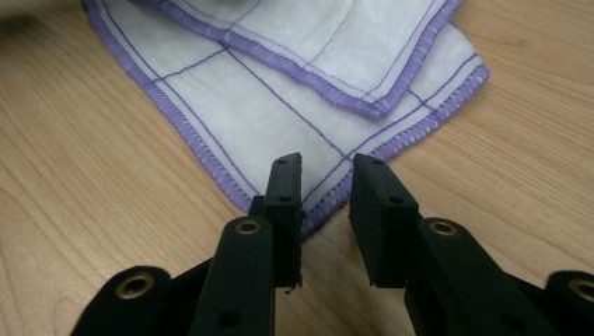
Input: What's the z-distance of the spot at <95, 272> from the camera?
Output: 10.3 centimetres.
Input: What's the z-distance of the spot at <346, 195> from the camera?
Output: 11.2 centimetres.
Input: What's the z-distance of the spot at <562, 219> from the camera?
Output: 10.8 centimetres.
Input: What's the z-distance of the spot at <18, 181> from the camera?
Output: 12.3 centimetres.
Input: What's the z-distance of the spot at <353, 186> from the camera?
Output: 9.3 centimetres.
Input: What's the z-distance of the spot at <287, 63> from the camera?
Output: 14.7 centimetres.
